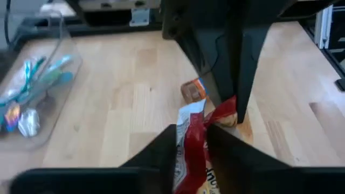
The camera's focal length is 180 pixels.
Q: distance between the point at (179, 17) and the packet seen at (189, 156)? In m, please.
0.076 meters
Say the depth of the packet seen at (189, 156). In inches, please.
3.6 inches
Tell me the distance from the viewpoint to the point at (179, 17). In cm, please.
9.6 centimeters
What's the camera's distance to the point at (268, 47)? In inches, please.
15.7 inches
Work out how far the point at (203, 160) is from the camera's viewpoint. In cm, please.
9.5 centimeters
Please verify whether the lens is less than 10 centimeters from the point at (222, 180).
yep
